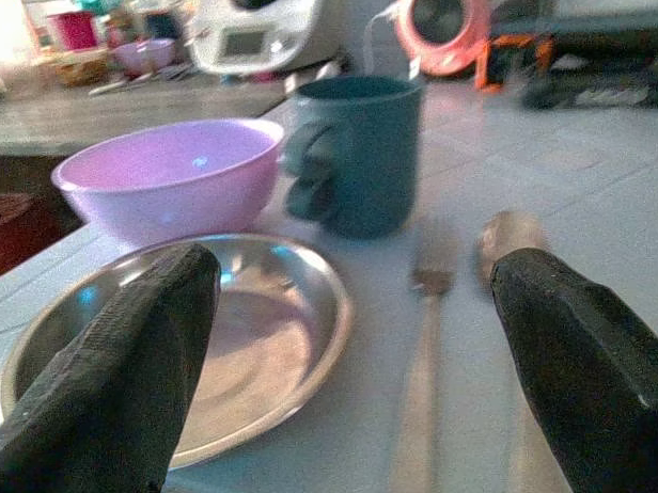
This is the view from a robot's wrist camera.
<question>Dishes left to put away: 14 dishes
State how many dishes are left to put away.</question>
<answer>There are 14 dishes left to put away.</answer>
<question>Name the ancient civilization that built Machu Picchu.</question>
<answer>The Inca civilization built Machu Picchu.</answer>
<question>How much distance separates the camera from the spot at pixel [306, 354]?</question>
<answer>18.3 cm</answer>
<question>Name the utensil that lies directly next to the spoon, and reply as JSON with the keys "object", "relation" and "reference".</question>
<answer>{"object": "fork", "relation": "next to", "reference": "spoon"}</answer>
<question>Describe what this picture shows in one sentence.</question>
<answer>Two dark gripper fingers frame a tabletop holding a purple bowl, a teal mug, a shiny metal plate, a fork and a spoon, with blurry household items in the background.</answer>
